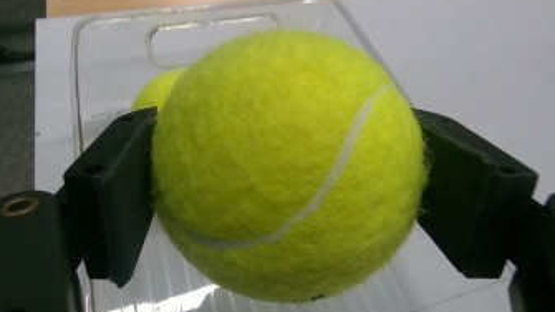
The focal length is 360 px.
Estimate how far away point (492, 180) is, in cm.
7.5
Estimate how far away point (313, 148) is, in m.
0.075
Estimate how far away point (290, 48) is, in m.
0.084
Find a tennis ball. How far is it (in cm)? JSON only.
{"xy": [289, 171], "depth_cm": 7.6}
